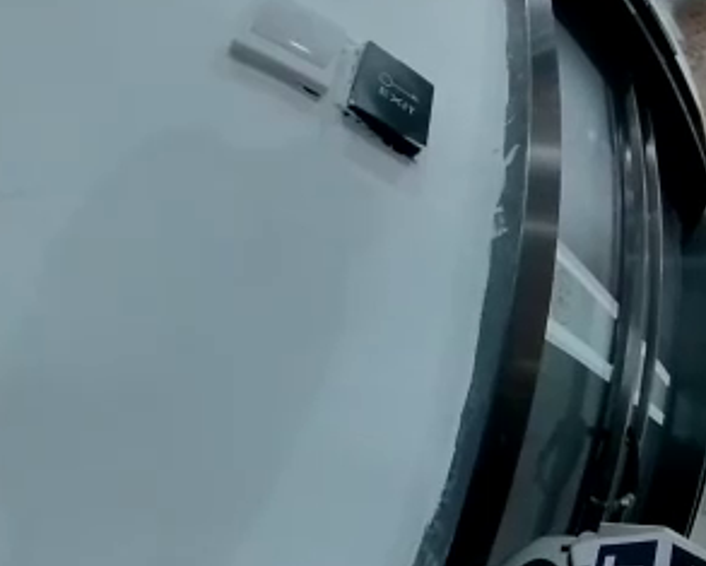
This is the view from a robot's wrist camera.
How far from the camera would you say the point at column 85, row 152 is? I need it in cm. Format: JSON
=> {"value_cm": 19.6}
How far from the camera would you say the point at column 169, row 287 is? I need it in cm. Format: JSON
=> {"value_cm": 21.2}
How far from the camera would you say the point at column 646, row 280 is? I need it in cm. Format: JSON
=> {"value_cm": 102.5}
How far from the camera would you say the point at column 499, row 160 is? I need it in cm. Format: JSON
=> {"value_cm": 40.8}
